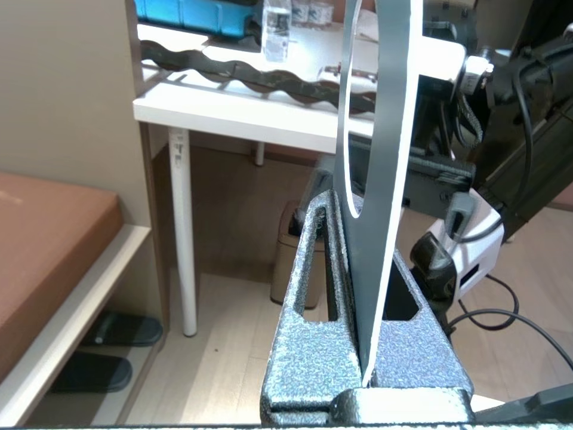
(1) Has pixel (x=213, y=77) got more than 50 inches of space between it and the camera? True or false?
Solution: False.
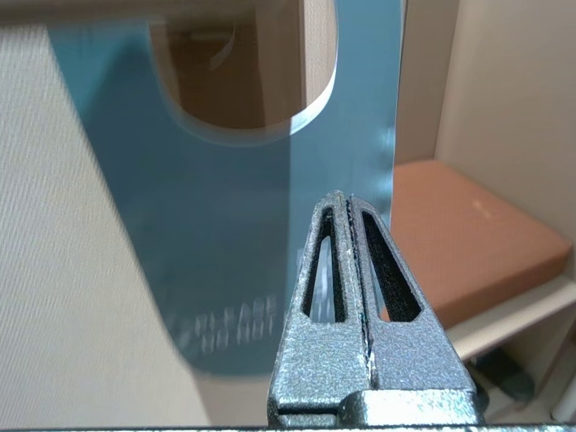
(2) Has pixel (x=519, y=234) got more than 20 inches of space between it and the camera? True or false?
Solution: True.
